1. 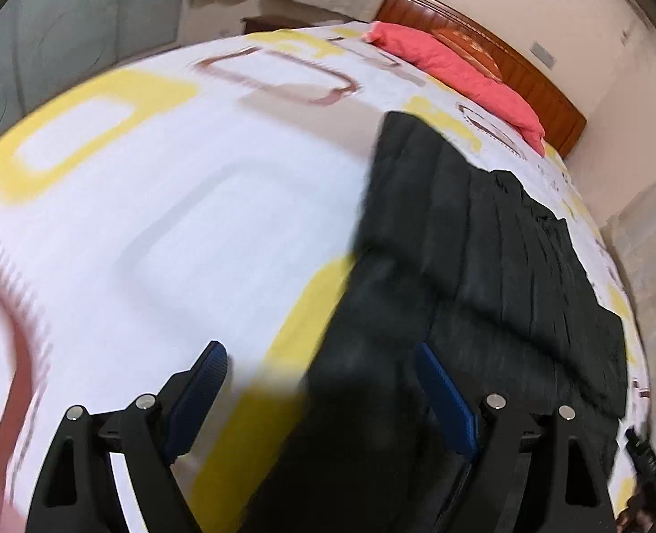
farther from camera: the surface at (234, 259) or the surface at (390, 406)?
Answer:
the surface at (234, 259)
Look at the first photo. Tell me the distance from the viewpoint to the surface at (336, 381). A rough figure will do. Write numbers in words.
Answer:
one hundred twenty-nine millimetres
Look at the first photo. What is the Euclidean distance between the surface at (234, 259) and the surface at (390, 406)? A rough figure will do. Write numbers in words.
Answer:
one hundred twenty-three millimetres
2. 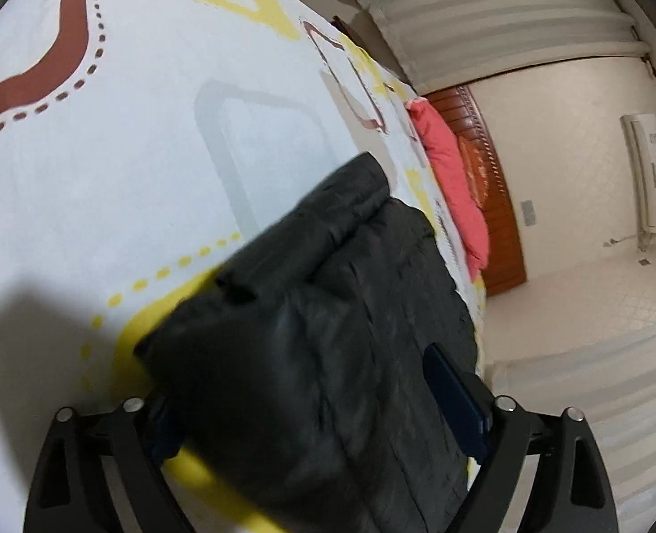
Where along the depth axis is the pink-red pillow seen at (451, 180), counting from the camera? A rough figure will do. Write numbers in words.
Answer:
one thousand one hundred seven millimetres
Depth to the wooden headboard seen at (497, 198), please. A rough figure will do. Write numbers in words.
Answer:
one thousand four hundred sixty-five millimetres
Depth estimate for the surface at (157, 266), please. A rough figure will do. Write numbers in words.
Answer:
ninety-three millimetres
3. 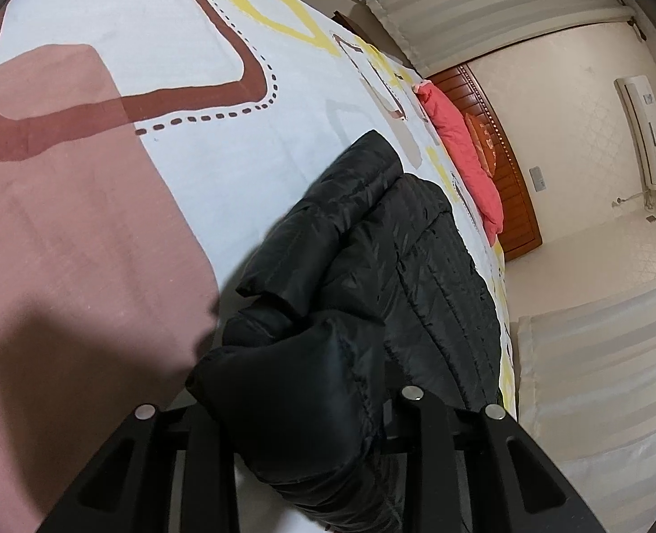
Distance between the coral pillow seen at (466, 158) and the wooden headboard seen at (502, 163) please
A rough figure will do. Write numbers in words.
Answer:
five hundred eighty-four millimetres
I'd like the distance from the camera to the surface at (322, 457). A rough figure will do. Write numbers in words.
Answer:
sixty millimetres
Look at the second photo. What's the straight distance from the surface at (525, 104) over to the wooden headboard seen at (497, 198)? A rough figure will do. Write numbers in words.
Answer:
six hundred seventy-five millimetres
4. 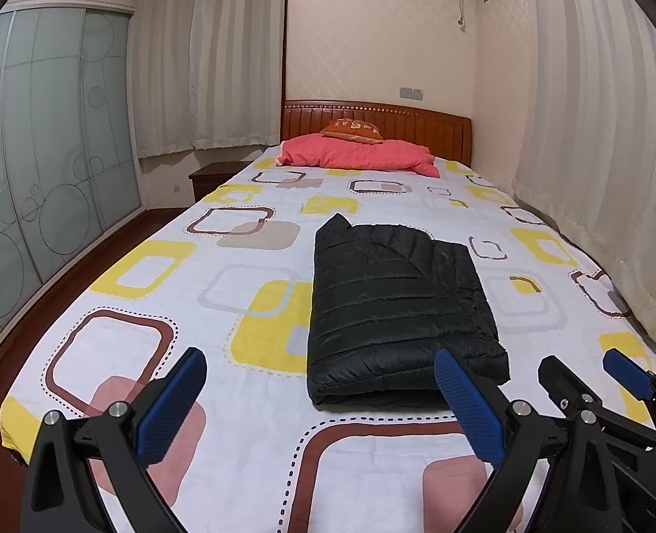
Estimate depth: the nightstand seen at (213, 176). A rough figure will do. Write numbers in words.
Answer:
one thousand six hundred seventy millimetres
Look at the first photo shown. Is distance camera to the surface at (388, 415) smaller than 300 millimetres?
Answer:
yep
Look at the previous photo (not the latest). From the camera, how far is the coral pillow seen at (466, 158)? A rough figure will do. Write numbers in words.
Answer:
one thousand one hundred forty-six millimetres
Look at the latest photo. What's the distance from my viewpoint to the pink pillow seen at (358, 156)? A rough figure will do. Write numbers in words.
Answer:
one thousand four hundred five millimetres
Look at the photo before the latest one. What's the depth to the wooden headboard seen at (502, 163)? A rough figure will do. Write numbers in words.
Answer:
one thousand four hundred fifty-five millimetres
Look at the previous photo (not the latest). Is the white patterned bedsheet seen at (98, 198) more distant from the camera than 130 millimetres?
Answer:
nope
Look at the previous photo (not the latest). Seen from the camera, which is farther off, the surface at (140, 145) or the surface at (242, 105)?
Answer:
the surface at (242, 105)
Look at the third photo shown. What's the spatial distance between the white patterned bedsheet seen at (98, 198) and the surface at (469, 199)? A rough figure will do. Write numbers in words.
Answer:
one thousand two hundred thirty-five millimetres
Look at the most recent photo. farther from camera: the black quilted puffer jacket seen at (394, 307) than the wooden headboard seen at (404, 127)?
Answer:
nope
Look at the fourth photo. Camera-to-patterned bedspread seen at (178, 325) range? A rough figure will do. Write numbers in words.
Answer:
four hundred fifteen millimetres
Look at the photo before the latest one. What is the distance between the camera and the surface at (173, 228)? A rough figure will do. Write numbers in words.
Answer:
one hundred two millimetres
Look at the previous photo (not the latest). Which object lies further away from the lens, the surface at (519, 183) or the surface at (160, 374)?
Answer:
the surface at (519, 183)
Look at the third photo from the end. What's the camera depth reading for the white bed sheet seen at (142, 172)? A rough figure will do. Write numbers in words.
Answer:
ninety-two millimetres
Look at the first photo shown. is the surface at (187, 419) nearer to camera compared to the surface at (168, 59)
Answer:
yep
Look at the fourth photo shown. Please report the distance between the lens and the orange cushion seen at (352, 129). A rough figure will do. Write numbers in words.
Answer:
one thousand four hundred sixty-seven millimetres
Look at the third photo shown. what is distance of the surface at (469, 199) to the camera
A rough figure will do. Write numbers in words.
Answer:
one thousand sixty-two millimetres
